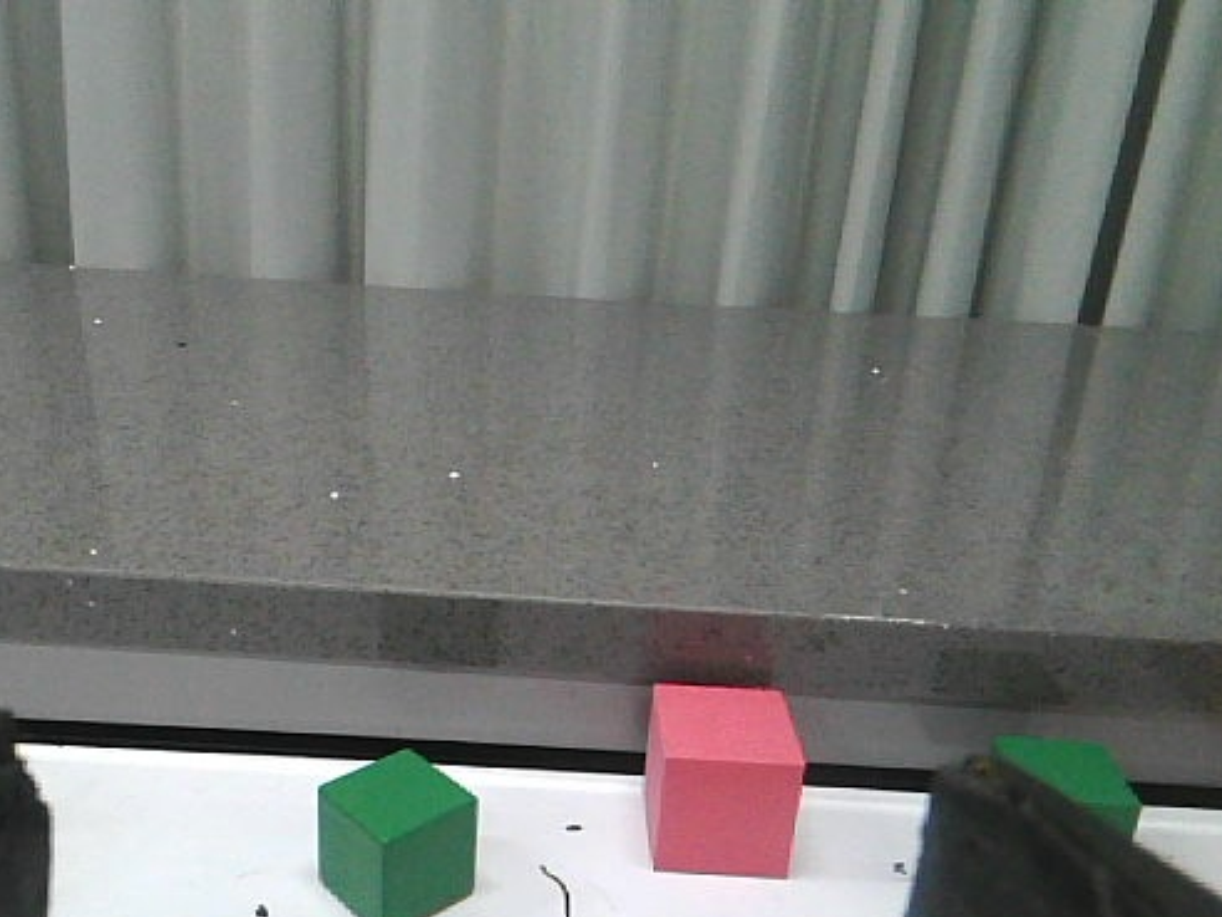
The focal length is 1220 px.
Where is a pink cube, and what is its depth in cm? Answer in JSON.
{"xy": [724, 756], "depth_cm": 51.2}
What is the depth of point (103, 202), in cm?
111.2
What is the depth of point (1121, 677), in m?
0.569
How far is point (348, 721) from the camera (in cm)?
60.0
